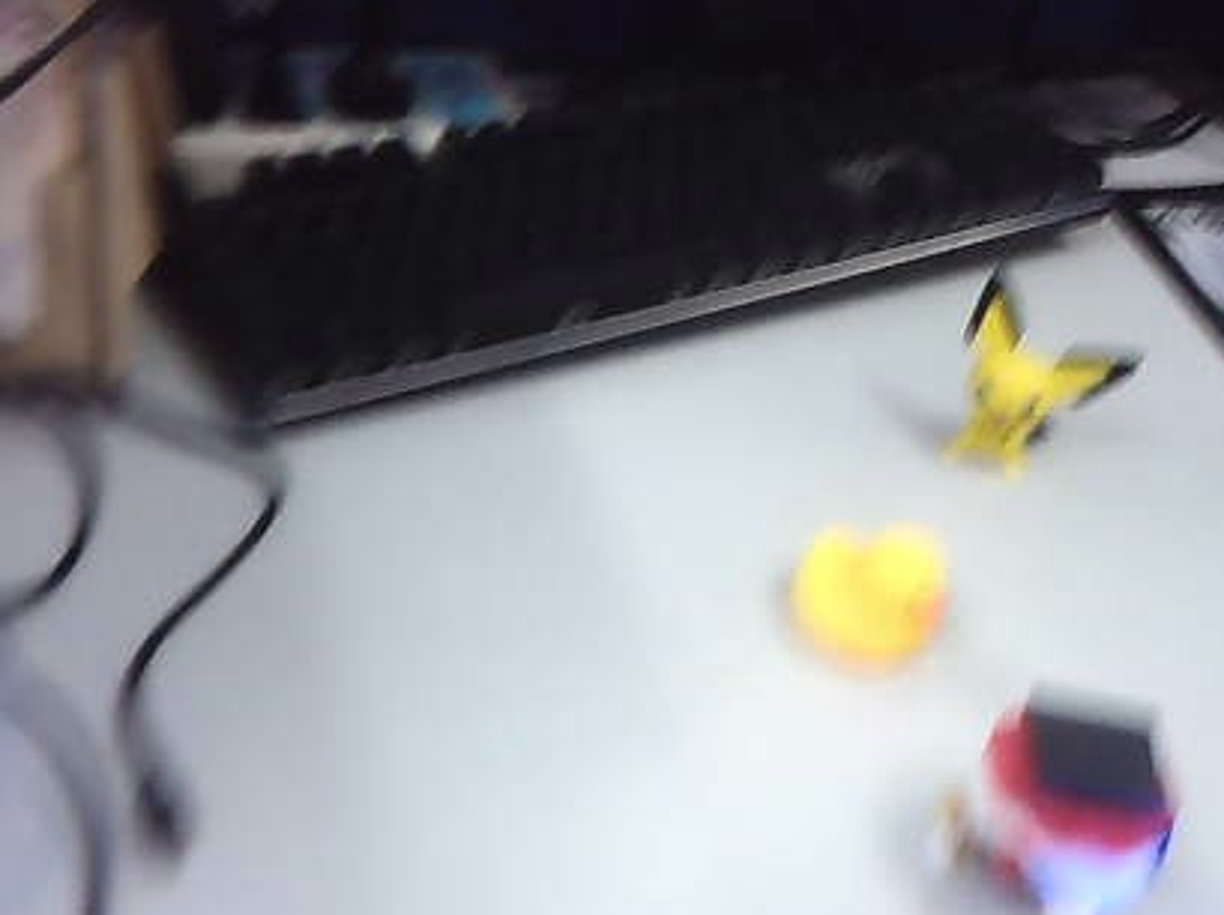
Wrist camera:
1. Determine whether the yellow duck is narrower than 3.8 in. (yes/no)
Yes.
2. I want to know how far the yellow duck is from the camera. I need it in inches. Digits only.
17.2
